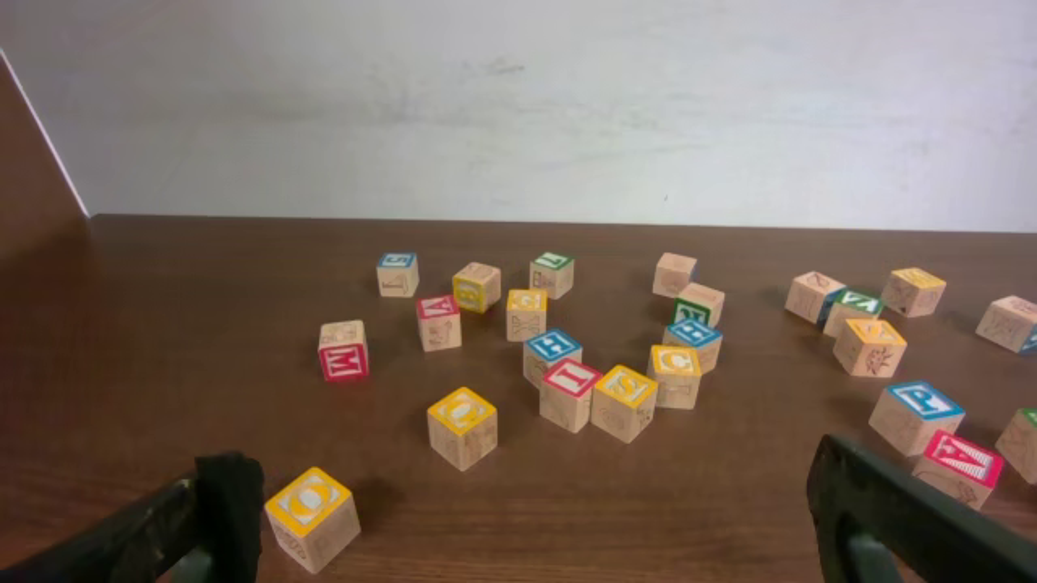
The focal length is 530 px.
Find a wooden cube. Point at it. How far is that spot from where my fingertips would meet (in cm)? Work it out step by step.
Where the fingertips would meet: pixel (513, 479), depth ≈ 9.5 cm
Wooden cube: pixel (311, 510), depth ≈ 25.0 cm
Ahead = object depth - fingertip depth = 25.0 - 9.5 = 15.5 cm
Right of the fingertips ≈ -9.8 cm
Down from the fingertips ≈ 7.1 cm
Distance = √(ahead² + right² + down²) = √(15.5² + (-9.8)² + 7.1²) = 19.7 cm
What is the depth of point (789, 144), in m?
0.574
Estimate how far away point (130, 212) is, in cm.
65.2
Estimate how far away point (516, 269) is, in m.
0.528
